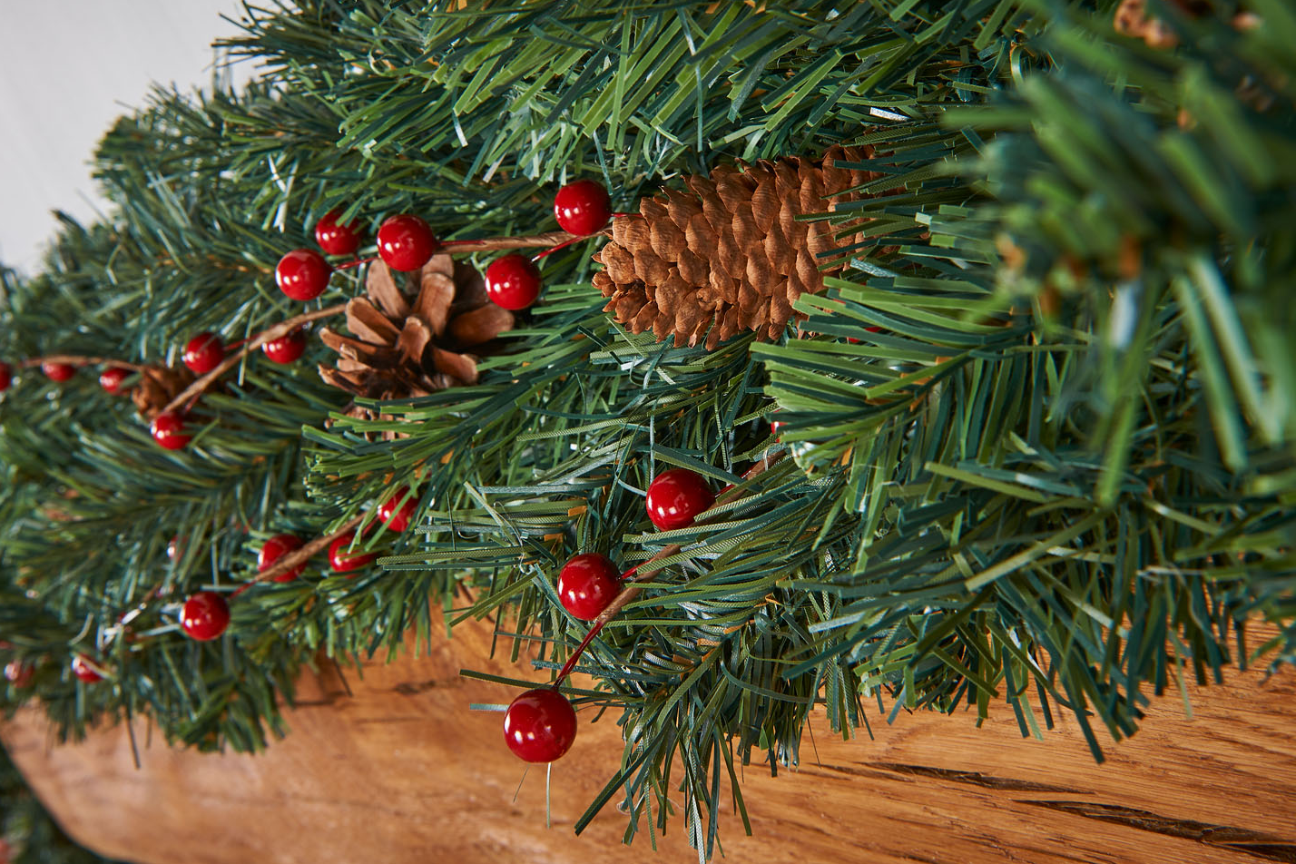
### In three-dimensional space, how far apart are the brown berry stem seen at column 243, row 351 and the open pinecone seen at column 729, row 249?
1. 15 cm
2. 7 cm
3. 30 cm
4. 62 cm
1.

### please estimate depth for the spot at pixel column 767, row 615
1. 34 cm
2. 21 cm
2.

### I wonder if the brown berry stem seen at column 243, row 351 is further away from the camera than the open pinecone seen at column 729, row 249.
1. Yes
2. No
1.

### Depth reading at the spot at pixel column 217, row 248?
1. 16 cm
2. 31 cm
2.

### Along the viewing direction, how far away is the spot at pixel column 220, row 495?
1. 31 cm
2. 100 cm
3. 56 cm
1.

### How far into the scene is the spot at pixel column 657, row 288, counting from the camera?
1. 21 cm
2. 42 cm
1.

